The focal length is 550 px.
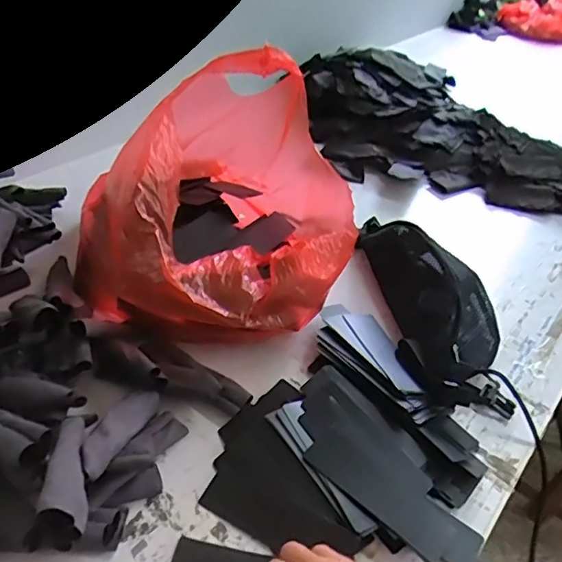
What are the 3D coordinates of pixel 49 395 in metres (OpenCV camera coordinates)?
(-0.226, 0.111, 0.535)

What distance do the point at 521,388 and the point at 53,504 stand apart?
0.547 m

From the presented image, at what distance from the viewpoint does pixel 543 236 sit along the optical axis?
953 mm

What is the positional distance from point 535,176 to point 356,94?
0.395m

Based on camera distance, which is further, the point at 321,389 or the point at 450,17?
the point at 450,17

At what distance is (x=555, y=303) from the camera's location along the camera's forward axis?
0.829 meters

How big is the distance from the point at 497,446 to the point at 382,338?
177mm

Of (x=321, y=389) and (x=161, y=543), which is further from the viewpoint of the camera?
(x=321, y=389)

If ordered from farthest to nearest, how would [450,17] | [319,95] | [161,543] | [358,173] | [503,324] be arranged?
[450,17], [319,95], [358,173], [503,324], [161,543]

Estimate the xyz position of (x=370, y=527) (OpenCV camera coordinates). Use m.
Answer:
(0.081, 0.224, 0.501)

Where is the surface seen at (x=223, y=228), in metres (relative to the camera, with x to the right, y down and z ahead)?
(-0.085, -0.077, 0.805)

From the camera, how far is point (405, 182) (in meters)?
1.010

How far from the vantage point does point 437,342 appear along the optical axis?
2.247 feet

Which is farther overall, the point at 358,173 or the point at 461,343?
the point at 358,173

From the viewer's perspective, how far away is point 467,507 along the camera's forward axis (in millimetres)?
554

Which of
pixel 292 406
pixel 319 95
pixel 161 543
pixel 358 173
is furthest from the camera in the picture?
pixel 319 95

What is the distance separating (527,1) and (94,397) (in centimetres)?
191.0

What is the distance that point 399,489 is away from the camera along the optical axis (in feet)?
1.722

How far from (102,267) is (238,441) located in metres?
0.279

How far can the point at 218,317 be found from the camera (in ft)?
1.991

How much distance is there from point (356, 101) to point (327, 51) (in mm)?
340

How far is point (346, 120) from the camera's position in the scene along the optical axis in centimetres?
115.8

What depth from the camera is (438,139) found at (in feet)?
3.511
